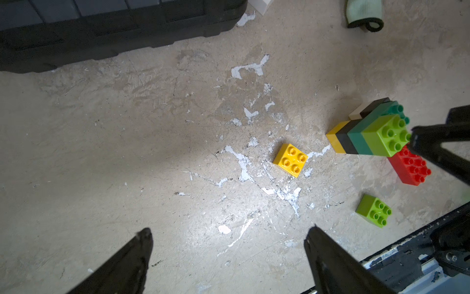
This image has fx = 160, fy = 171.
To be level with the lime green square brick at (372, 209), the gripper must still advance 11 cm.
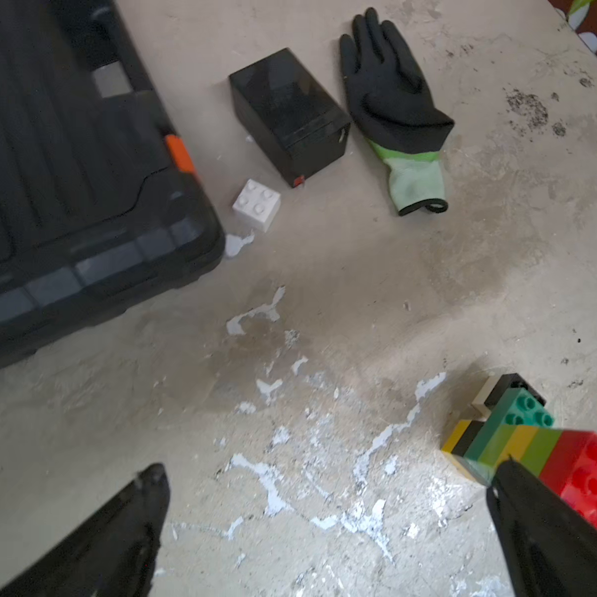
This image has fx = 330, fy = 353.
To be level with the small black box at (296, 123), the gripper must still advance 27 cm.
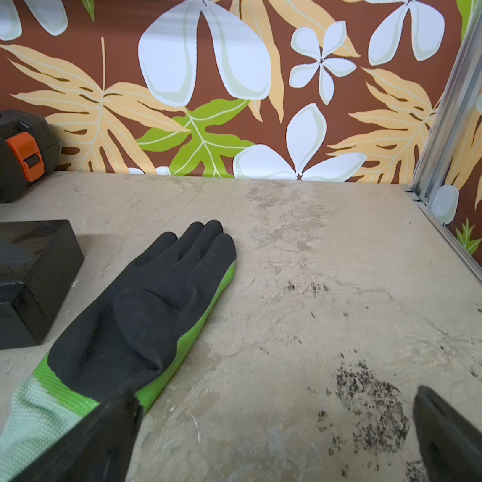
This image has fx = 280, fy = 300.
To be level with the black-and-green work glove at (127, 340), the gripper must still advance 9 cm.
